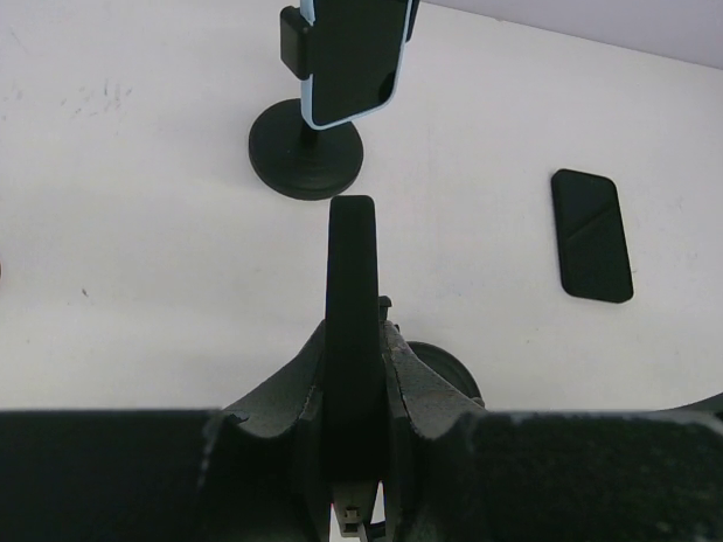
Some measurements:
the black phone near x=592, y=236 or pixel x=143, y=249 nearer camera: pixel x=143, y=249
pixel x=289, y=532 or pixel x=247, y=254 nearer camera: pixel x=289, y=532
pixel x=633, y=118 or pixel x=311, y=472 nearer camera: pixel x=311, y=472
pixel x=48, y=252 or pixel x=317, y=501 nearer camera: pixel x=317, y=501
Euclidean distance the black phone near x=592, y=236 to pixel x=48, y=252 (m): 0.510
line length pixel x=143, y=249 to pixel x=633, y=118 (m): 0.595
